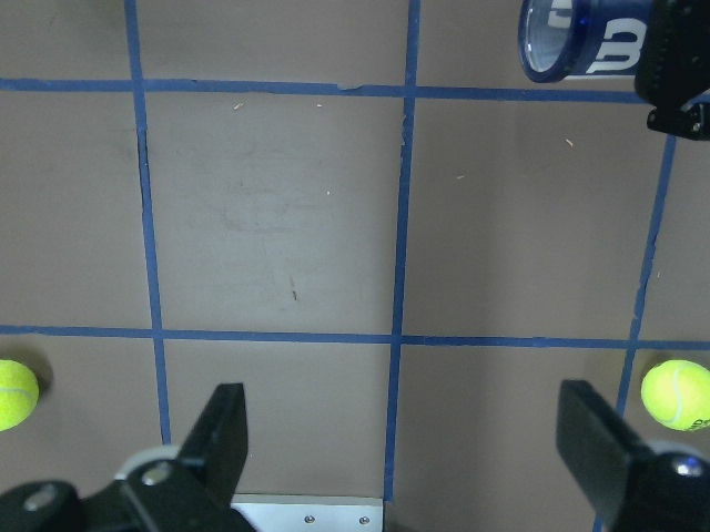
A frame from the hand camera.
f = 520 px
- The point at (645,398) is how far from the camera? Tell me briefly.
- The camera sees the point at (645,398) at a depth of 51.6cm.
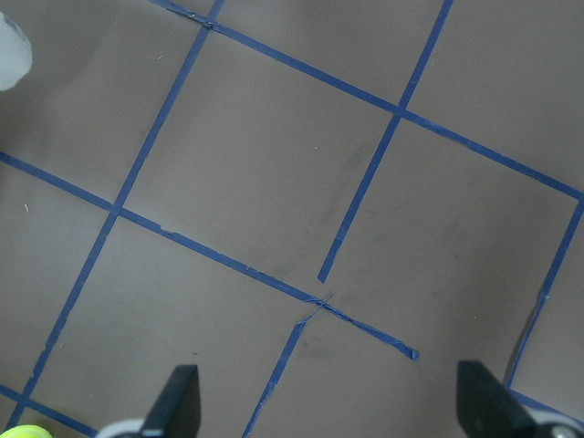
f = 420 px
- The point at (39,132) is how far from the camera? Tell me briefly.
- The camera sees the point at (39,132) at a depth of 48.3cm.
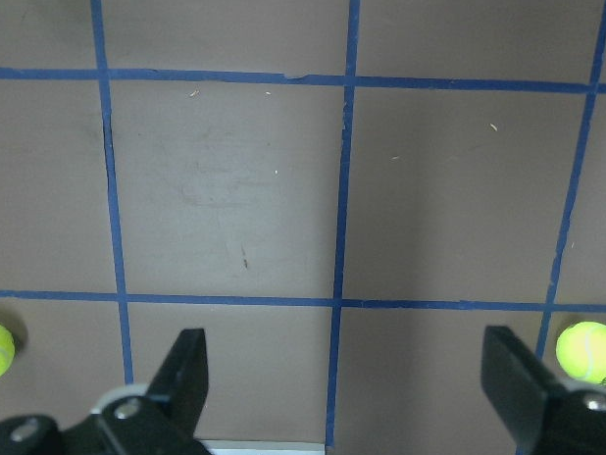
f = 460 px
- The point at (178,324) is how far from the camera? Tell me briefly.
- The camera sees the point at (178,324) at a depth of 52.5cm.
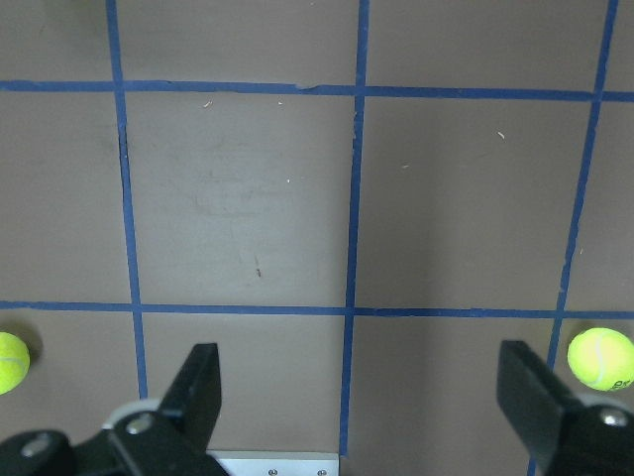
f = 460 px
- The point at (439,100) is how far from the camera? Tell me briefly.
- The camera sees the point at (439,100) at a depth of 46.6cm.
